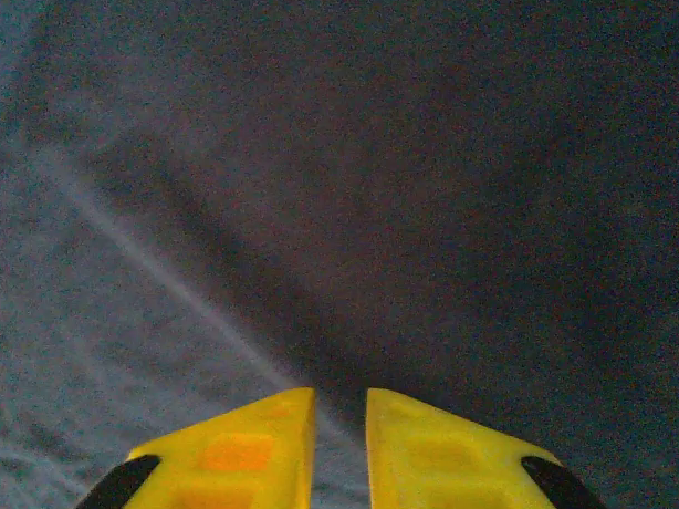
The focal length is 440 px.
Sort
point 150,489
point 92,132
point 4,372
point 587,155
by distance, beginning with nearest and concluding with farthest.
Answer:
point 150,489
point 587,155
point 92,132
point 4,372

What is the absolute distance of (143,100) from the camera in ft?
0.417

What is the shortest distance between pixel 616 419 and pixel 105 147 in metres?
0.164

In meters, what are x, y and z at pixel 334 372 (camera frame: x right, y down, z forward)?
(-0.001, 0.035, 0.130)

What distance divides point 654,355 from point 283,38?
0.112 meters

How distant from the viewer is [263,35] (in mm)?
106

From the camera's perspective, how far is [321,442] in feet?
0.474

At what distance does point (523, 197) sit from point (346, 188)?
4.2 cm

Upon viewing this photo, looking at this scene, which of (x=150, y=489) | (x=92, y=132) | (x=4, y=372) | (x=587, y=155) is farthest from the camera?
(x=4, y=372)

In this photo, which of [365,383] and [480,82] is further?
[365,383]

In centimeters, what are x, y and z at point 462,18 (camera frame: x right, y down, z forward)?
(2.5, -4.8, 8.8)

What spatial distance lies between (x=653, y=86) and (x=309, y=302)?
0.093 m

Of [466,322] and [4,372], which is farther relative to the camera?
[4,372]

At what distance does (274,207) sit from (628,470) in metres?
0.112

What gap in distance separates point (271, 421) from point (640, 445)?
8.9 centimetres

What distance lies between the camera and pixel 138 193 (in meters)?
0.139

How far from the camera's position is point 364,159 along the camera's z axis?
107 mm

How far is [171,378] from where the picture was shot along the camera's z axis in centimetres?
16.5

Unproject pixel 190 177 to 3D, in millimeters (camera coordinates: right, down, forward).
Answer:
(-44, -23, 129)

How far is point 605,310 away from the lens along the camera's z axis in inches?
3.77

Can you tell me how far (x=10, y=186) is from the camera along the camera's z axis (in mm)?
165

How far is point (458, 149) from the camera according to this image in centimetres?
9.7

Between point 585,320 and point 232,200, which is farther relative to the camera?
point 232,200
